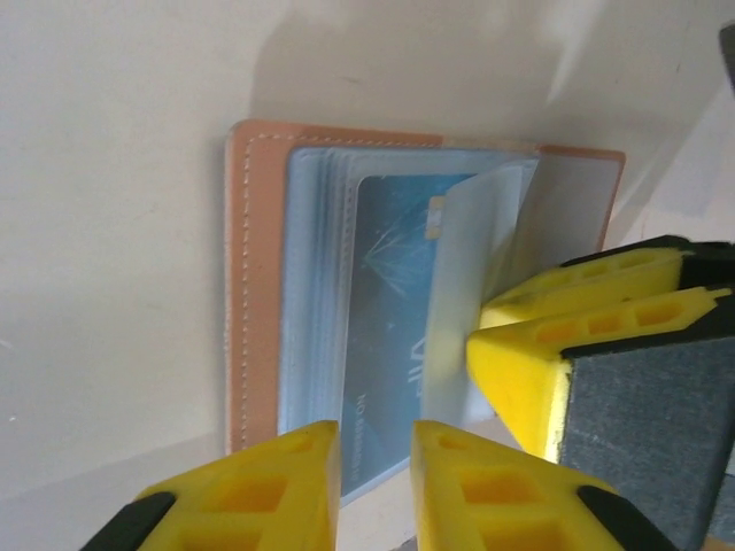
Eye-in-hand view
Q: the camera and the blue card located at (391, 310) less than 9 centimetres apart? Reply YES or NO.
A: NO
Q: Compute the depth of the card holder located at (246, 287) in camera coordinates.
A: 9.9 centimetres
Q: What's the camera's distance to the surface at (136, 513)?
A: 5.9 centimetres
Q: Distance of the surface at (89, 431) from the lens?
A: 9.1 centimetres
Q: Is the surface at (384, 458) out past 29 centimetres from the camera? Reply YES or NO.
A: NO
